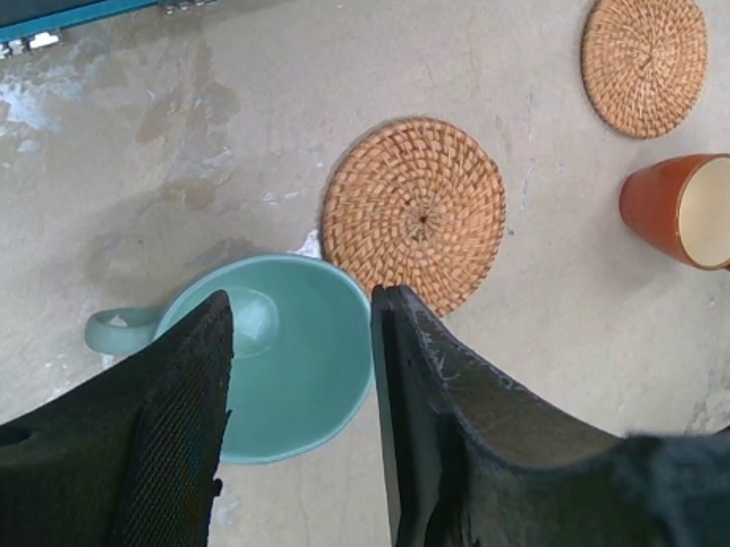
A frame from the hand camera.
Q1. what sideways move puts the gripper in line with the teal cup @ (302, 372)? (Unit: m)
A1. 0.013 m to the left, roughly.

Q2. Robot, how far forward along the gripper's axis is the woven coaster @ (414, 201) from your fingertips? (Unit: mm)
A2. Around 149 mm to go.

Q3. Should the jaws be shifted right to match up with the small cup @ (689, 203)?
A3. yes

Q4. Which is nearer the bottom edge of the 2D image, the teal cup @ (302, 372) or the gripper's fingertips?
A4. The teal cup @ (302, 372) is closer to the bottom edge than the gripper's fingertips.

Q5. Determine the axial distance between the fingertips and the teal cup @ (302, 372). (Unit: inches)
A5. 2.4 in or so.

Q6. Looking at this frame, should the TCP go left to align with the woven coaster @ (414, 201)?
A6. no

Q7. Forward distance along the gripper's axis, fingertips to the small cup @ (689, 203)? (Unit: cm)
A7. 16.1 cm in the pointing direction.

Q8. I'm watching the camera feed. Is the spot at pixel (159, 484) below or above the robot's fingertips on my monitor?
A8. The spot at pixel (159, 484) appears below the robot's fingertips in the camera image.

